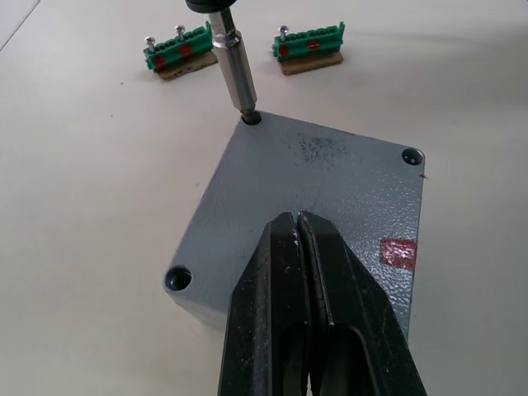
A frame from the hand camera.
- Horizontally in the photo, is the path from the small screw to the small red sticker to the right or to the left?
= right
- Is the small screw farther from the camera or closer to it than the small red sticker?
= farther
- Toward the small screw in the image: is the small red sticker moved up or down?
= up
